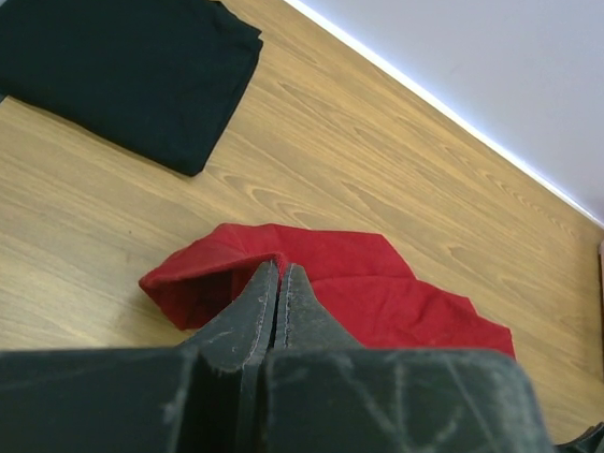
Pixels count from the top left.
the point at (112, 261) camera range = 39.4cm.
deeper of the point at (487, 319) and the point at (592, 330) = The point at (592, 330).
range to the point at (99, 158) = 41.9cm.
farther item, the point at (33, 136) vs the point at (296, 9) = The point at (296, 9).
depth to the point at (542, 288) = 67.1cm.
